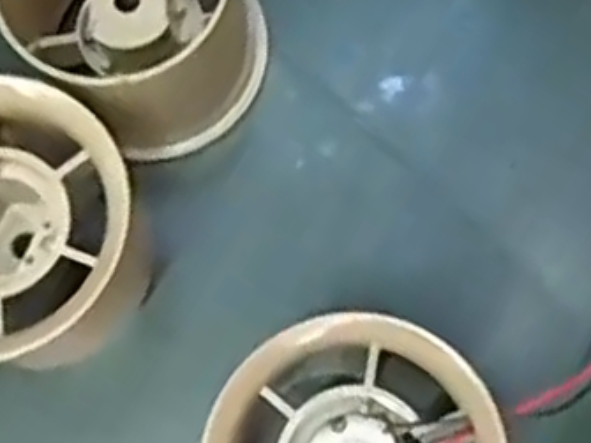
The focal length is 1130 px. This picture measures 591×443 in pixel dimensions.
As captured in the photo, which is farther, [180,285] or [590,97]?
[180,285]

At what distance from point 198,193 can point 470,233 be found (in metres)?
0.078

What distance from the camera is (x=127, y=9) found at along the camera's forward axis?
248mm

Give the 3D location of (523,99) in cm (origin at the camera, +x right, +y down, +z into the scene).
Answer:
(6.2, -3.3, 30.5)

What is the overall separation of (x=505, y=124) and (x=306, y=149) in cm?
5.7

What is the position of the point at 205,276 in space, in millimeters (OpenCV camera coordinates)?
(-26, 15, 333)

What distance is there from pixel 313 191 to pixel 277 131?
0.066 ft

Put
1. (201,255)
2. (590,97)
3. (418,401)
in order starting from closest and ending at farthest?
(418,401)
(590,97)
(201,255)

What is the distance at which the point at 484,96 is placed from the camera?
307 millimetres

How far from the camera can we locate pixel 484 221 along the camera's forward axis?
31.4 cm

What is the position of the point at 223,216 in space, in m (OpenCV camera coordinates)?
(-0.021, -0.002, 0.328)

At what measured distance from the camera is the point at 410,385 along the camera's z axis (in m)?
0.221

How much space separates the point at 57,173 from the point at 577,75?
0.474 ft

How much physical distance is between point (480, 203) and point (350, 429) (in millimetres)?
114

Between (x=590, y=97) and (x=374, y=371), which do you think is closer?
(x=374, y=371)

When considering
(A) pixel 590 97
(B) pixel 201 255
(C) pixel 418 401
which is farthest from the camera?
(B) pixel 201 255

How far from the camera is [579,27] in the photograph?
29.6 cm

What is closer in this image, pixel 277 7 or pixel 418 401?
pixel 418 401

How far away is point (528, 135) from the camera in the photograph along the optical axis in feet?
1.005

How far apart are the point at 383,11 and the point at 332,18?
0.014 m

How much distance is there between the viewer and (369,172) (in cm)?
32.0

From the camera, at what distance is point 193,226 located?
32.9 cm

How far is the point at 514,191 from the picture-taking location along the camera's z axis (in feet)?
1.019
